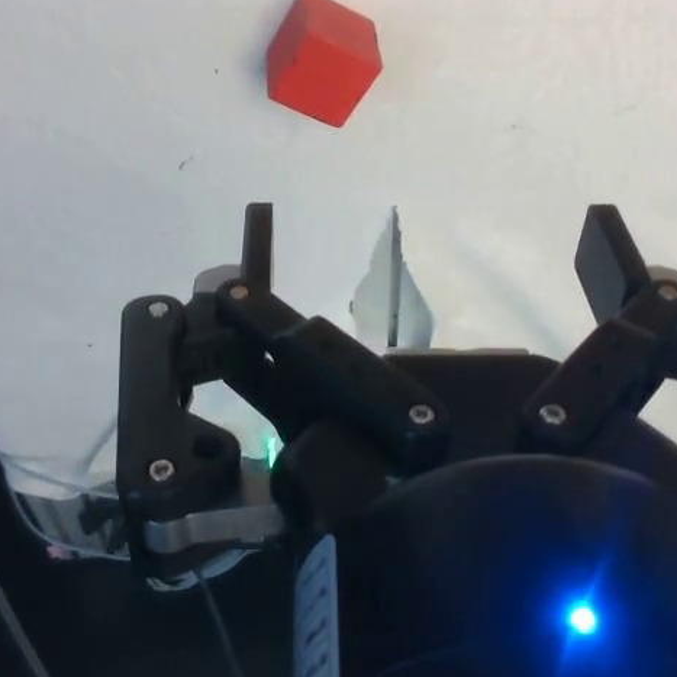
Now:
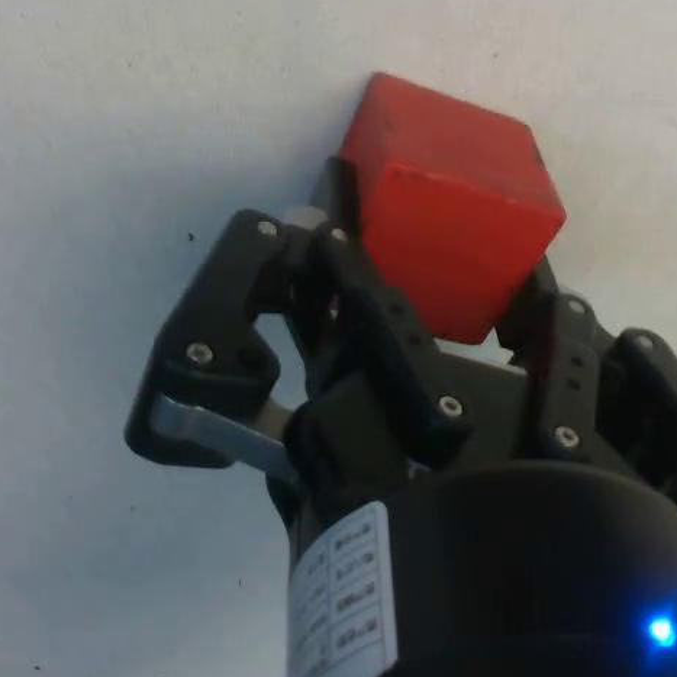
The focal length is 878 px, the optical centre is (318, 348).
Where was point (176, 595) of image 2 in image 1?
[180, 295]
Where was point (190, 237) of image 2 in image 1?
[215, 70]
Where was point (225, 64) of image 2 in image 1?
out of view
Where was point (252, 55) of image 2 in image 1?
out of view
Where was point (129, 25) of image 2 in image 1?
out of view
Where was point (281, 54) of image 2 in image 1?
out of view
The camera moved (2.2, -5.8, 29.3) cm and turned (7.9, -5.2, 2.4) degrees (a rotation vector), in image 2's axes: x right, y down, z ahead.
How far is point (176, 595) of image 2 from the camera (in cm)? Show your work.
In image 1: (180, 295)
Lens distortion: small
Corrected for the turn = (180, 295) rotated by (-7.9, 5.2, -2.4) degrees = (261, 420)
Disparity in y = 420 - 595 = -175 px
Pixels from centre = 420 - 348 = 72 px
Depth = (focal length * move down - pixels from centre * move ahead) / disparity = (878 * (-5.8) - 72 * 29.3) / (-175) = (-5092.4 - 2109.6) / (-175) = -7202 / (-175) = 41.2 cm
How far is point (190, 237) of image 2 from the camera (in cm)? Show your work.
In image 1: (215, 70)
Lens distortion: small
Corrected for the turn = (215, 70) rotated by (-7.9, 5.2, -2.4) degrees = (289, 203)
Disparity in x = 289 - 190 = 99 px
Pixels from centre = 289 - 318 = -29 px
Depth = (focal length * move right - pixels from centre * move ahead) / disparity = (878 * 2.2 - (-29) * 29.3) / 99 = (1931.6 - (-849.7)) / 99 = 2781.3 / 99 = 28.1 cm
